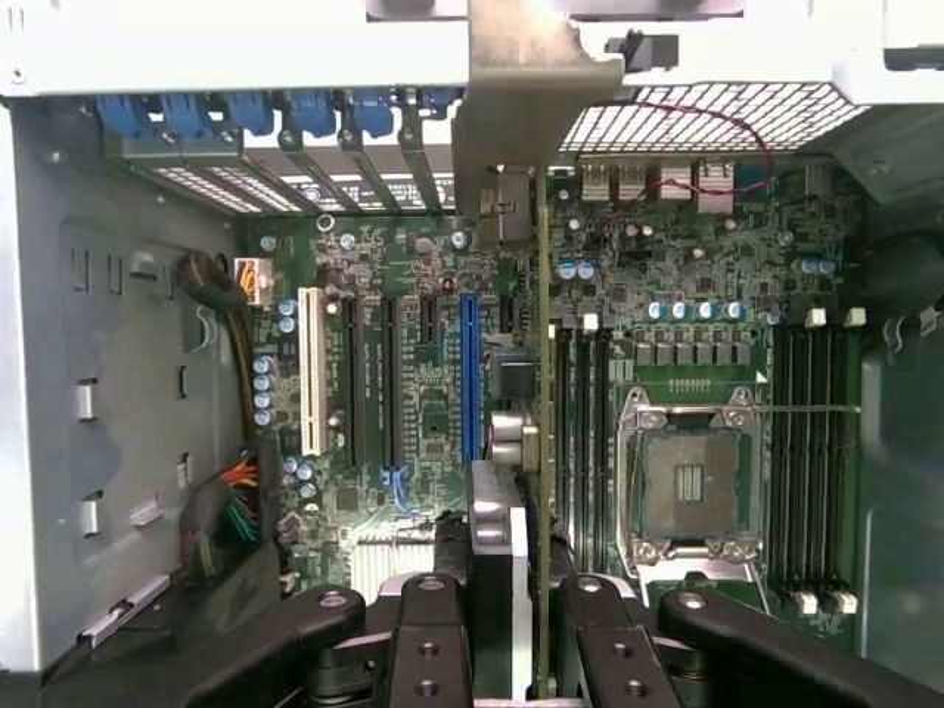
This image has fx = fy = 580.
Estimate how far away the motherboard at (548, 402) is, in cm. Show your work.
Actual size ≈ 31.5 cm
Opposite edges: (254, 402), (856, 402)
Apparent size = 856 - 254 = 602 px
Depth = focal length * actual size / apparent size = 580 * 31.5 / 602 = 30.3 cm
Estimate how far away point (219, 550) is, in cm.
25.2
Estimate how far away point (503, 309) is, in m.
0.30
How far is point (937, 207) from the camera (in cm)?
24.8
